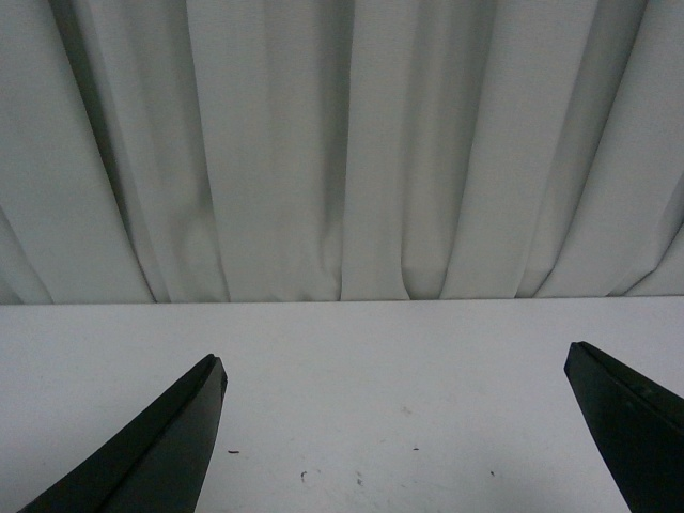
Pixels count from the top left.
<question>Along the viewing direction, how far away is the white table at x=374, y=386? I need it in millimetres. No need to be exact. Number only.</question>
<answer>424</answer>
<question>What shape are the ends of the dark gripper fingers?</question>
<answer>The dark gripper fingers narrow to pointed, wedge-like ends.</answer>
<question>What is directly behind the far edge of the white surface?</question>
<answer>A pale, pleated curtain.</answer>
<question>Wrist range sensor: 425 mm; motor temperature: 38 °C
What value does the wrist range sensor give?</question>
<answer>The wrist range sensor reads 425 mm.</answer>
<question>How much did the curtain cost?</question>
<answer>Can't tell from the photo.</answer>
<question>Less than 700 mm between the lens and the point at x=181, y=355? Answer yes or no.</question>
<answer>yes</answer>
